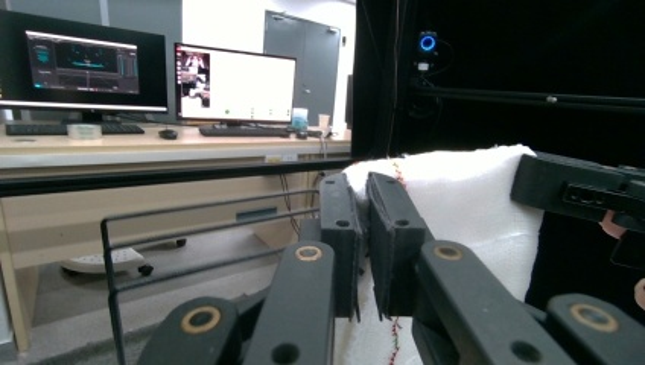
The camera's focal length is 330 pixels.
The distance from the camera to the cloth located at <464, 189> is 0.5 ft.
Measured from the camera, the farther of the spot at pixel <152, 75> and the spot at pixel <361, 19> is the spot at pixel <152, 75>.
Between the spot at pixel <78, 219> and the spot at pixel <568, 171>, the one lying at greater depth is the spot at pixel <78, 219>.
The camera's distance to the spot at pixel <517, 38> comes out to 3.7 ft.
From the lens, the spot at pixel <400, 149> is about 5.0 ft away.
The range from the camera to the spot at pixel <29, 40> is 4.1 ft.
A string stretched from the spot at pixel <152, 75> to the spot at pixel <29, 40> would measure 1.4 ft.
